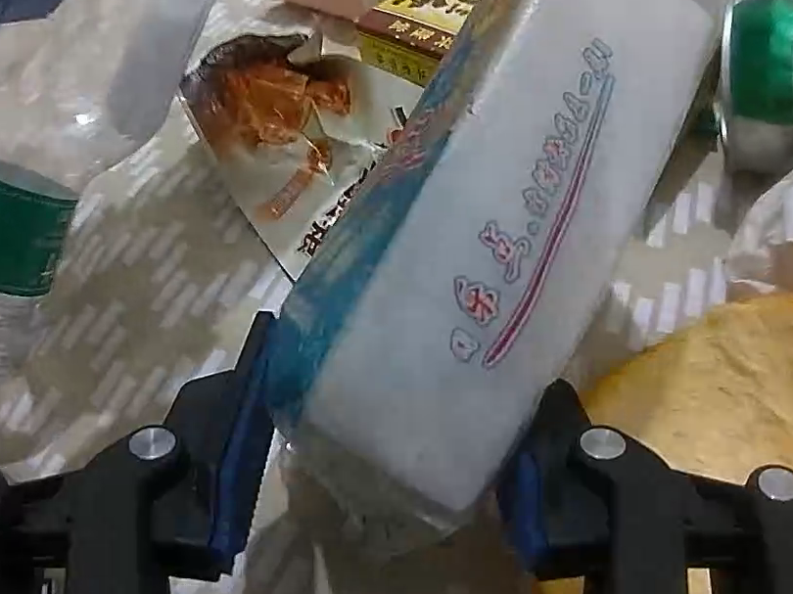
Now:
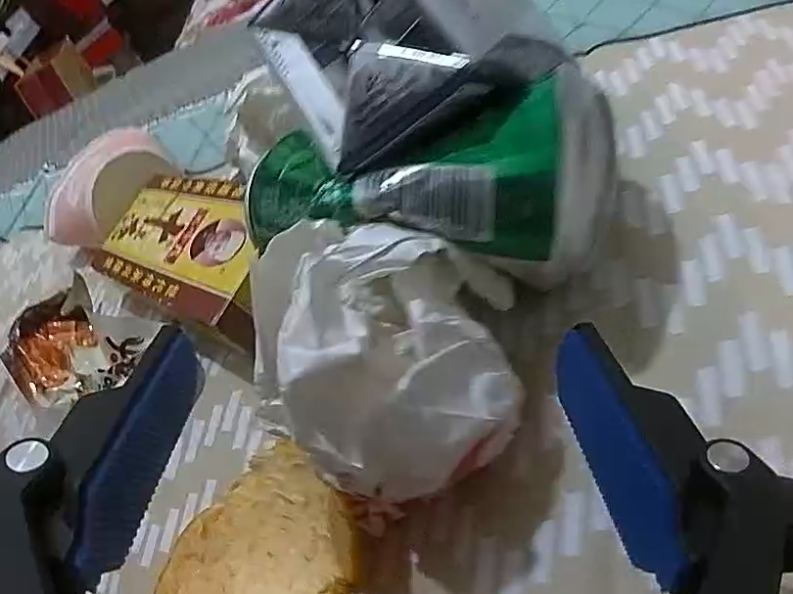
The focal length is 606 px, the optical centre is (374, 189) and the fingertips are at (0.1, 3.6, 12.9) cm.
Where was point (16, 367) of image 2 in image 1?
[203, 102]
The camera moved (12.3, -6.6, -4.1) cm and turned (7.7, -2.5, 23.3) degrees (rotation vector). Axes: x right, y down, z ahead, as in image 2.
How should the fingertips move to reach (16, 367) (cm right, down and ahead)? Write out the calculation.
Same point in image 1: (203, 102)
Lens distortion: too large to triangulate
Depth ≈ 24.7 cm
Right of the camera ≈ -17.4 cm
Down from the camera ≈ 8.7 cm
Offset = (right, down, depth) - fingertips = (-17.4, 8.7, 24.7) - (0.1, 3.6, 12.9) = (-17.5, 5.1, 11.8) cm
Would the fingertips close on that exact spot? no
